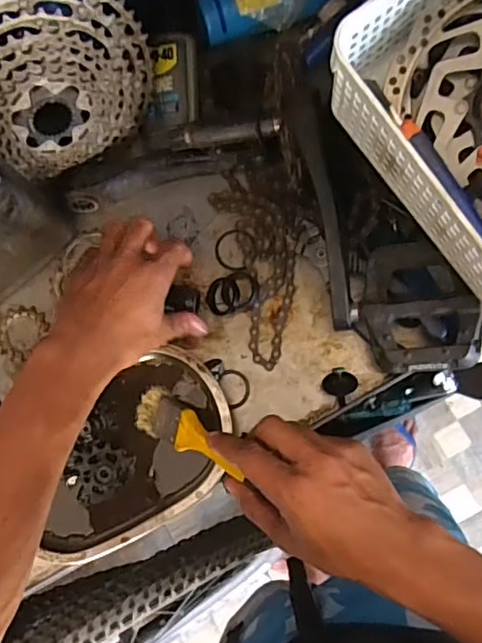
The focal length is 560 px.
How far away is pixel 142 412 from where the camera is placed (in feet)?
1.628

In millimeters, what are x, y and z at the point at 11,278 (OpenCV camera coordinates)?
(-211, -39, 515)

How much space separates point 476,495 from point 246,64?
1.084 m

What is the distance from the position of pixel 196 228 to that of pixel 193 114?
0.104m

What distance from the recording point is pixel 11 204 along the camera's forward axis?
43.4 centimetres

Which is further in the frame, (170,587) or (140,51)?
(170,587)

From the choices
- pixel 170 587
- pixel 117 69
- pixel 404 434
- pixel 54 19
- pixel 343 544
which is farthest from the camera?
pixel 404 434

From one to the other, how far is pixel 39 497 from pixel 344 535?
19.8 centimetres

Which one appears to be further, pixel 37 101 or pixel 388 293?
pixel 388 293

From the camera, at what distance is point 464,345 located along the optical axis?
1.494 feet

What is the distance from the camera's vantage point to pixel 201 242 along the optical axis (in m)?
0.541

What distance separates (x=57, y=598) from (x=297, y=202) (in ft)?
2.175

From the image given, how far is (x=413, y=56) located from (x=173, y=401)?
0.329 m

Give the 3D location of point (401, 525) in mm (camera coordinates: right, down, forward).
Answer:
(108, 137, 368)

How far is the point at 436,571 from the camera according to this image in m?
0.353

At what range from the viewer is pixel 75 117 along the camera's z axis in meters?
0.467

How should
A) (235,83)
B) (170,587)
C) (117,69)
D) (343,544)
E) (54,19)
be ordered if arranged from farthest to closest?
1. (170,587)
2. (235,83)
3. (117,69)
4. (54,19)
5. (343,544)

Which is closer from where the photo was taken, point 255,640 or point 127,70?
point 127,70

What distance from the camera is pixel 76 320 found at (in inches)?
16.11

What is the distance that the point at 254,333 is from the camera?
520 millimetres

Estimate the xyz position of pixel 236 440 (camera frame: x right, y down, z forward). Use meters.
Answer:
(-0.003, 0.086, 0.402)

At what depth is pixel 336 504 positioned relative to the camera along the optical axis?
1.175 feet

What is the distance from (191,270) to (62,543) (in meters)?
0.272
